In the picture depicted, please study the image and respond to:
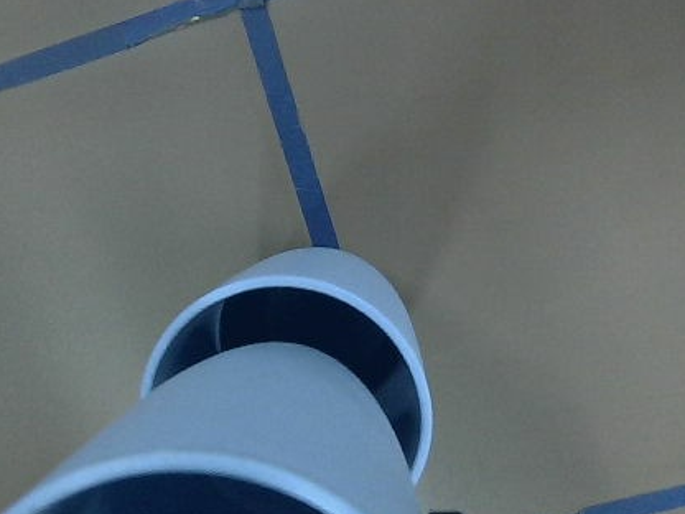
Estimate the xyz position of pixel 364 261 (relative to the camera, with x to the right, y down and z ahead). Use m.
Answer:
(0.009, 0.002, 0.295)

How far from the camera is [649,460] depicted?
0.985 feet

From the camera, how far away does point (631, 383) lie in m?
0.29

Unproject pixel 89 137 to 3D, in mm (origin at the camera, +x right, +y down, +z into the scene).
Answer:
(-97, -46, 297)

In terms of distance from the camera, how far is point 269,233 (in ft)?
0.98

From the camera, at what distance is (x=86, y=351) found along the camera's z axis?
1.036 feet

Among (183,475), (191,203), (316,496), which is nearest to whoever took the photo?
(316,496)

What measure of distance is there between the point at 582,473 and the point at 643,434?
0.03 m

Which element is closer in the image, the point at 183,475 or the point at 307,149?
the point at 183,475

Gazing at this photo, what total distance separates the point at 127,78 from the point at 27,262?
0.280 feet

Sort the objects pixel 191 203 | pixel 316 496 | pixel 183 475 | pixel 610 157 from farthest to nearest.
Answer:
pixel 191 203 → pixel 610 157 → pixel 183 475 → pixel 316 496

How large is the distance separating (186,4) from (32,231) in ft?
0.36

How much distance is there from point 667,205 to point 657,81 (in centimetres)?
4.5

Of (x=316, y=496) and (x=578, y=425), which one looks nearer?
(x=316, y=496)

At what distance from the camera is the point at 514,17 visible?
0.893 feet

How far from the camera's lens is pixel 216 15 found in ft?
0.93

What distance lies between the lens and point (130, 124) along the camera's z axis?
0.966ft

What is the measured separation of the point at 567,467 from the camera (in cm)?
30.4

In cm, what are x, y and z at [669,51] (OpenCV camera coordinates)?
(11.6, -7.3, 26.9)

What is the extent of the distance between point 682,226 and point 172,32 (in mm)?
203

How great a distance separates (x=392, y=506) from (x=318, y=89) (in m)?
0.19

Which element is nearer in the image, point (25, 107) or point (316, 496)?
point (316, 496)

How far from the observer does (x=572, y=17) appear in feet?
0.89
